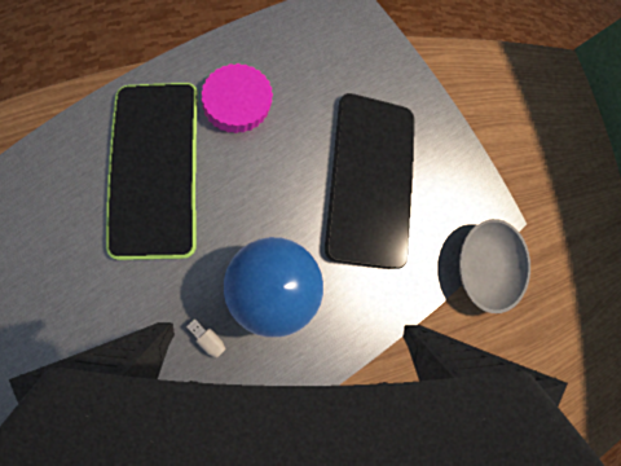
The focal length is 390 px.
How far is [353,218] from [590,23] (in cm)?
223.9

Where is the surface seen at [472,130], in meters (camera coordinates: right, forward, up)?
(0.160, 0.355, 0.101)

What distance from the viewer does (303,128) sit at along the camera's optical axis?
1.029 feet

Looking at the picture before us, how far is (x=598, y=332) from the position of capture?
1.206 ft

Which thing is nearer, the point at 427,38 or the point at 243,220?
the point at 243,220

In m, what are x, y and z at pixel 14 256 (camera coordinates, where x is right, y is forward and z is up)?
(-0.232, 0.246, -0.019)

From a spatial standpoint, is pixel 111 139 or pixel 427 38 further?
pixel 427 38

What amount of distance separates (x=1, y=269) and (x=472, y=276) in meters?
0.398

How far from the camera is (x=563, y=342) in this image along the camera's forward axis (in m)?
0.352

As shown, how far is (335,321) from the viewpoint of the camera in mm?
298

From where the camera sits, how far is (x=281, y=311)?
22.7 cm

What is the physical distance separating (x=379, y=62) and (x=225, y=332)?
0.273 meters

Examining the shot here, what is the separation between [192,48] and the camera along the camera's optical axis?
0.301 m

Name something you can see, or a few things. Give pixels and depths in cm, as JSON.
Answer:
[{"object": "ball", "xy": [273, 286], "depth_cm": 22.5}, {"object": "bowl", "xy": [494, 266], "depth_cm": 33.5}, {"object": "plug", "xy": [207, 339], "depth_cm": 26.5}, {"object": "cap", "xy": [237, 97], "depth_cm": 28.9}, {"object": "phone", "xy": [153, 172], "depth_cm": 27.3}]

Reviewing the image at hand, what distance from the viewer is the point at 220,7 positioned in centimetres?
105.3

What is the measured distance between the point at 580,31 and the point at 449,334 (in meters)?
2.049

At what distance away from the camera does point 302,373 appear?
28.7 centimetres
